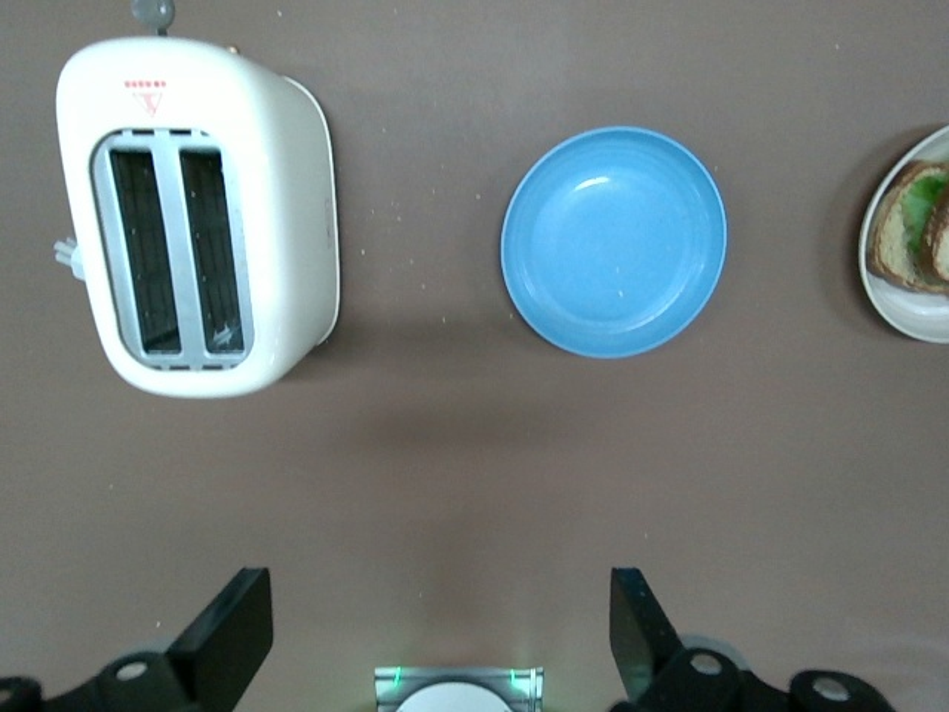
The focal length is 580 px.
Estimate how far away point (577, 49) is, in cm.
47.6
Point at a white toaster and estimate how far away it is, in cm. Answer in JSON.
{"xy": [199, 155], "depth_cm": 35.8}
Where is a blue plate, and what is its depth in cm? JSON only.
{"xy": [614, 233], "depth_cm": 51.6}
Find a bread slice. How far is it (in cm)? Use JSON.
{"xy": [891, 258], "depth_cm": 51.4}
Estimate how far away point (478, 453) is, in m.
0.580
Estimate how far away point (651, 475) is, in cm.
59.2
